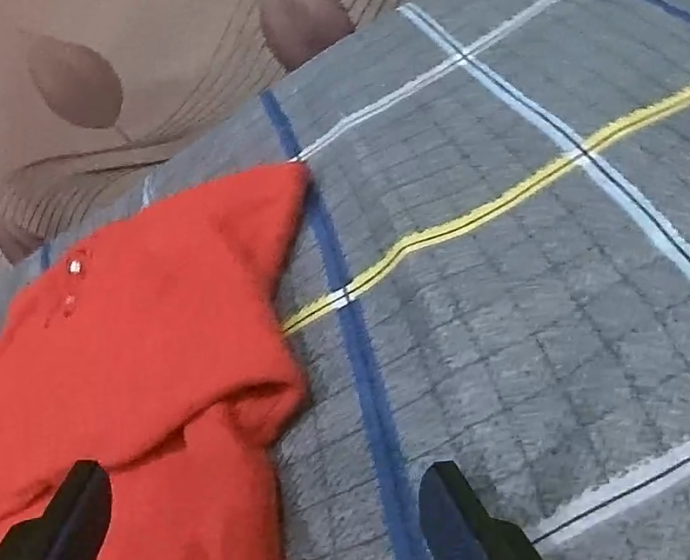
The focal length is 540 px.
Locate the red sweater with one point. (x=127, y=435)
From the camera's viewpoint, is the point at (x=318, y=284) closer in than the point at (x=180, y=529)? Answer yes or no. No.
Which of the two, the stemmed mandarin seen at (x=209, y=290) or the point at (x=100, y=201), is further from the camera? Stemmed mandarin not found.
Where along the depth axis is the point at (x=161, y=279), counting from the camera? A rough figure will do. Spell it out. Two hundred twenty-five millimetres.
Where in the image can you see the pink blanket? Not in view.
